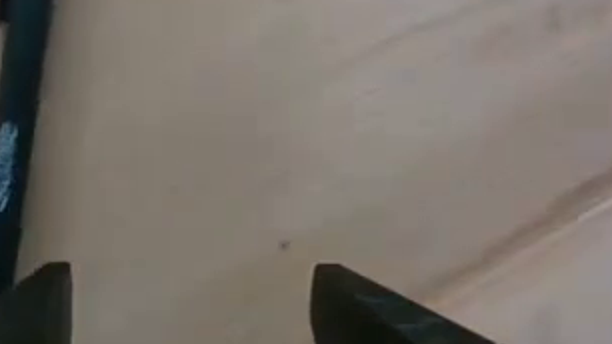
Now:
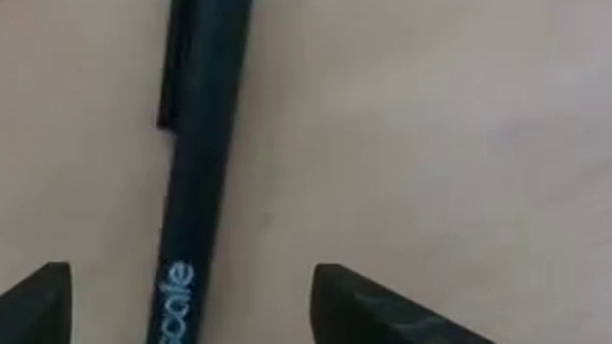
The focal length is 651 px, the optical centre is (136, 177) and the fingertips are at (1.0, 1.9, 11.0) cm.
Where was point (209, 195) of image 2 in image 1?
[28, 74]
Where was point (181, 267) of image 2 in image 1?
[7, 125]
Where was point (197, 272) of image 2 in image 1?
[22, 131]
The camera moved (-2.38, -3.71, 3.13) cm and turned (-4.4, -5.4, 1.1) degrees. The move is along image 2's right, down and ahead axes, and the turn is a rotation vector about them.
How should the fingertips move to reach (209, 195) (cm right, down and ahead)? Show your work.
In image 1: (28, 74)
Lens distortion: small
Without the rotation = (28, 74) rotated by (4.4, 5.4, -1.1) degrees = (87, 25)
Shift in y = 25 - 195 = -170 px
Pixels from centre = 25 - 177 = -152 px
Depth = (focal length · move down - pixels from centre · move ahead) / shift = (651 · (-3.71) - (-152) · 3.13) / (-170) = (-2415.21 - (-475.76)) / (-170) = -1939.45 / (-170) = 11.4 cm
Right of the camera = (x - centre x) · depth / focal length = (209 - 136) · 11.4 / 651 = 1.3 cm
Down from the camera = (y - centre y) · depth / focal length = (195 - 177) · 11.4 / 651 = 0.3 cm
Offset = (right, down, depth) - fingertips = (1.3, 0.3, 11.4) - (1.0, 1.9, 11.0) = (0.3, -1.6, 0.4) cm
Between the fingers? maybe
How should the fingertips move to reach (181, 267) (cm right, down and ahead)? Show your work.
In image 1: (7, 125)
Lens distortion: small
Without the rotation = (7, 125) rotated by (4.4, 5.4, -1.1) degrees = (67, 77)
Shift in y = 77 - 267 = -190 px
Pixels from centre = 77 - 177 = -100 px
Depth = (focal length · move down - pixels from centre · move ahead) / shift = (651 · (-3.71) - (-100) · 3.13) / (-190) = (-2415.21 - (-313)) / (-190) = -2102.21 / (-190) = 11.1 cm
Right of the camera = (x - centre x) · depth / focal length = (181 - 136) · 11.1 / 651 = 0.8 cm
Down from the camera = (y - centre y) · depth / focal length = (267 - 177) · 11.1 / 651 = 1.5 cm
Offset = (right, down, depth) - fingertips = (0.8, 1.5, 11.1) - (1.0, 1.9, 11.0) = (-0.2, -0.4, 0.1) cm
Between the fingers? yes
